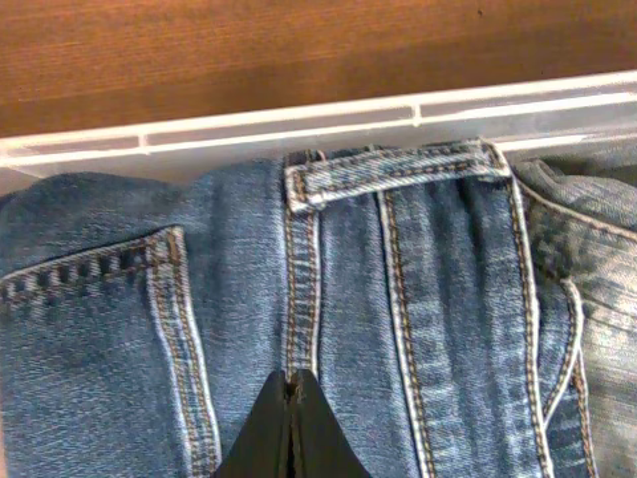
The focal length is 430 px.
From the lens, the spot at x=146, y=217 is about 0.127 meters away.
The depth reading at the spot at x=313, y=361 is 0.135 meters.
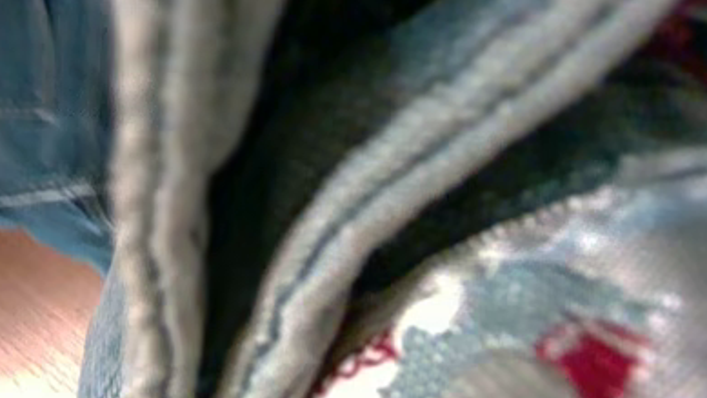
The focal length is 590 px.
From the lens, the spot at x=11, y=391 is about 0.381 meters away.
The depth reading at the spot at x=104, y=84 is 0.308 meters.
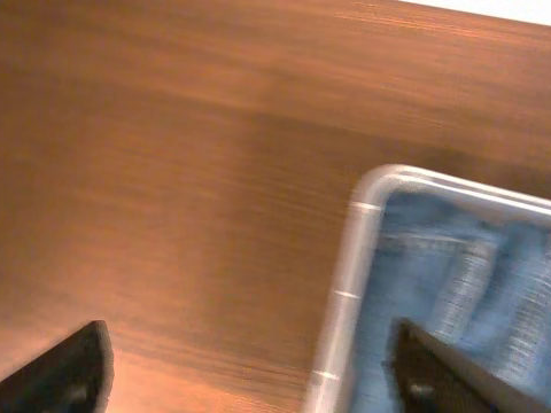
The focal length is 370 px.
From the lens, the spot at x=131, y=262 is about 0.372 meters away.
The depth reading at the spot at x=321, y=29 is 0.398 meters.
